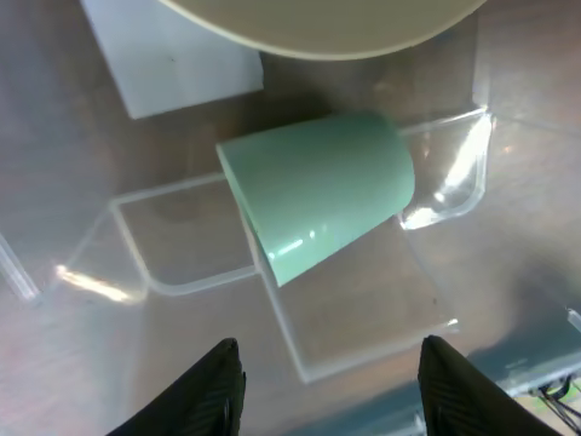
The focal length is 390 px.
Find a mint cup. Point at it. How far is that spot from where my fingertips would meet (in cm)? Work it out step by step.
Where the fingertips would meet: pixel (331, 358), depth ≈ 9.5 cm
Mint cup: pixel (318, 173), depth ≈ 18.7 cm
Forward = object depth - fingertip depth = 18.7 - 9.5 = 9.2 cm
Right of the fingertips ≈ -0.7 cm
Down from the fingertips ≈ -5.5 cm
Distance = √(forward² + right² + down²) = √(9.2² + (-0.7)² + (-5.5)²) = 10.7 cm
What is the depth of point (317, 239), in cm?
19.0
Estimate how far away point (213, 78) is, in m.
0.205
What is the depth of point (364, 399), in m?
0.383
